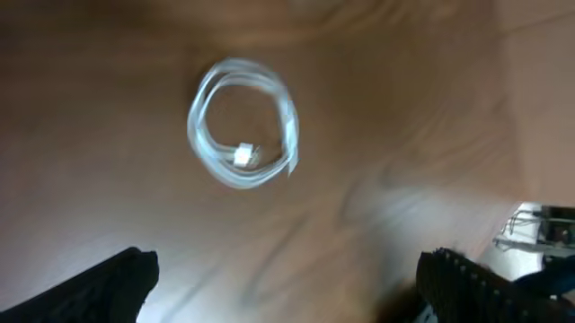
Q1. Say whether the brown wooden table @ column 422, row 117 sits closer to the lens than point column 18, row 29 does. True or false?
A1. false

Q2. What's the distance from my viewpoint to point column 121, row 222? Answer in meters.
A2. 0.225

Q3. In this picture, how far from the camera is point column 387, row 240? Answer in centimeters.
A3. 40.8

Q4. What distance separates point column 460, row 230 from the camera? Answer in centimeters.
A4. 52.4

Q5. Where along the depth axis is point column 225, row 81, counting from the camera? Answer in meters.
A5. 0.274

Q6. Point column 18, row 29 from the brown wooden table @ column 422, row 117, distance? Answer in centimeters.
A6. 47.2

